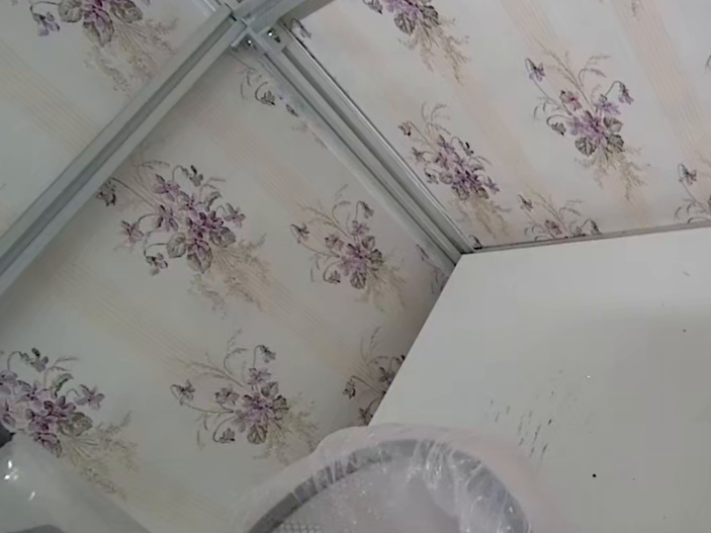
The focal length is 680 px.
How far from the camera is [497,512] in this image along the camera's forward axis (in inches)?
9.38

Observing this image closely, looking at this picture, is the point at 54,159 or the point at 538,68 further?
the point at 54,159

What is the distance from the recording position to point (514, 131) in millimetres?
773

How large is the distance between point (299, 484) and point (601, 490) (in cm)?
30.4

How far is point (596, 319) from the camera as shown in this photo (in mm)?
670

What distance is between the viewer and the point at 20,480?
286mm

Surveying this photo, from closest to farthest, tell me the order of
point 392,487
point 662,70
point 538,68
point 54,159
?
point 392,487 → point 662,70 → point 538,68 → point 54,159

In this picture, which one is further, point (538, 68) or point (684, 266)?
point (538, 68)

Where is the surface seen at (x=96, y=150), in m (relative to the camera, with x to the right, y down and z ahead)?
(-0.230, -0.101, 0.761)

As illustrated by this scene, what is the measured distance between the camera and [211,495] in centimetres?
82.5

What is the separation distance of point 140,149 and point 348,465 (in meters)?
0.552

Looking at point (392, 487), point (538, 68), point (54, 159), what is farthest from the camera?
point (54, 159)

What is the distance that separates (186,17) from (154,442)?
1.397 feet

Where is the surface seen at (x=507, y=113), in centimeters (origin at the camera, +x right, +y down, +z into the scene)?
(17.3, -16.0, 75.9)

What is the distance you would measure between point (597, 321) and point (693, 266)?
11.2 centimetres

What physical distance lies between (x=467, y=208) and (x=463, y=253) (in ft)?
0.287

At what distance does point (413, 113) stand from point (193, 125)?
0.788ft

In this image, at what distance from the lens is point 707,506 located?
45.0 centimetres

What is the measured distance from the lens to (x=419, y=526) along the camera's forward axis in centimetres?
32.2

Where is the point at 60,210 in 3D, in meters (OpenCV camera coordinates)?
(-0.255, -0.045, 0.742)

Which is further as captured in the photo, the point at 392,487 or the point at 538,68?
the point at 538,68

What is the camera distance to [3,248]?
714 millimetres

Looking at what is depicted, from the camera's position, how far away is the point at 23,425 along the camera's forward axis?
0.743 meters
